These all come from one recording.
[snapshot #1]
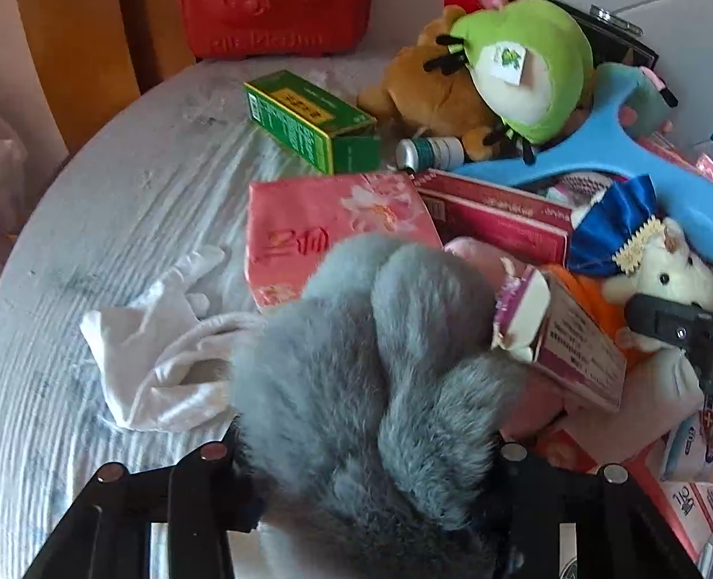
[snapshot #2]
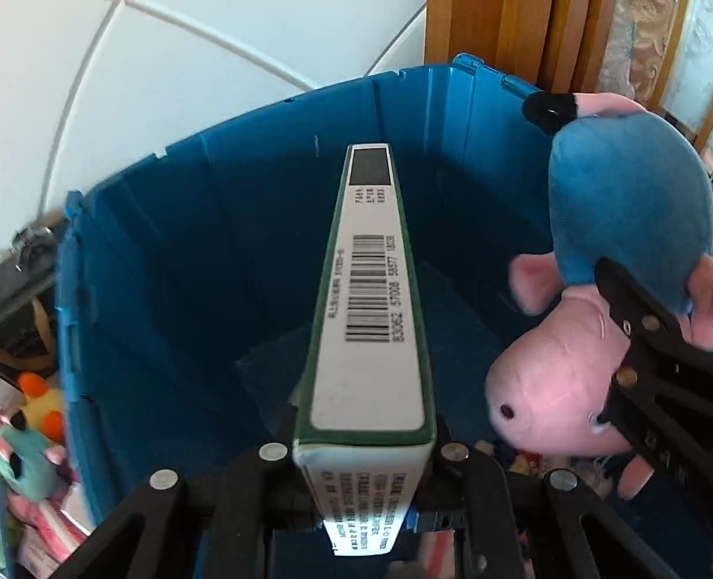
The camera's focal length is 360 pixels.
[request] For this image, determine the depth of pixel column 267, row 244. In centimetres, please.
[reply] 35.2 cm
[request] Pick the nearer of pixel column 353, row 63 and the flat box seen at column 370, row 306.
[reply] The flat box seen at column 370, row 306
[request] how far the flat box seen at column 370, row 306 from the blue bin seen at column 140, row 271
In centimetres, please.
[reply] 25.2 cm
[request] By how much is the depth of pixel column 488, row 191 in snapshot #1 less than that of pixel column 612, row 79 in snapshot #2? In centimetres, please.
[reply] 34.5 cm
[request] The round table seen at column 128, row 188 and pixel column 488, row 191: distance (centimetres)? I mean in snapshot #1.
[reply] 33.3 cm
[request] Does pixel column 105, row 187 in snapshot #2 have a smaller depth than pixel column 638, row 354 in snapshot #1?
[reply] No
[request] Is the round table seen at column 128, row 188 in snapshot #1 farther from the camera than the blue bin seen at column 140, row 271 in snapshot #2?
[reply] Yes
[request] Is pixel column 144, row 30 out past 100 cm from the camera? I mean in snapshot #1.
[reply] No
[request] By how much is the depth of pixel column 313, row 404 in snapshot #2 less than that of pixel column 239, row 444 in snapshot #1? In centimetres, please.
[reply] 2.2 cm
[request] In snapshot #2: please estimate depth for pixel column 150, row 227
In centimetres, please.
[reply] 26.9 cm
